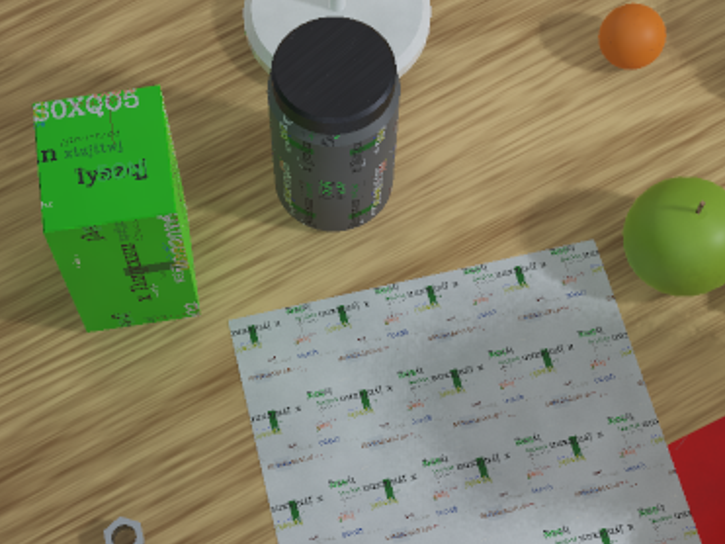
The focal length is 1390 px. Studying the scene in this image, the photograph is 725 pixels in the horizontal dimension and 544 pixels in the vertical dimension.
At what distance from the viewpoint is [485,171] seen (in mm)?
806

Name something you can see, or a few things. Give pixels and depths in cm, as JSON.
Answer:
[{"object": "ball", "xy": [632, 36], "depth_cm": 80.3}, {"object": "nut", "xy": [120, 527], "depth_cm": 71.0}]

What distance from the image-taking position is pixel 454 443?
73.8 cm

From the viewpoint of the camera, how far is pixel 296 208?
0.771 meters

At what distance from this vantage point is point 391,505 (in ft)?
2.375

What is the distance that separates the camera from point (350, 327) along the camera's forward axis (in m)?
0.764

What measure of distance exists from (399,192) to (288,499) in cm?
19.0

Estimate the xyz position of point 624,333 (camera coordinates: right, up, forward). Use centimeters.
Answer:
(14.2, -3.3, 76.6)

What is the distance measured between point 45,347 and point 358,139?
0.698 feet

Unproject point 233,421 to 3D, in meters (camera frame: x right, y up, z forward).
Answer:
(-0.069, -0.080, 0.741)

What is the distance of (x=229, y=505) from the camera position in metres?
0.722

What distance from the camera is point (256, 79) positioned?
0.829 meters

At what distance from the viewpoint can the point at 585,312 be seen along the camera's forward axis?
0.770m
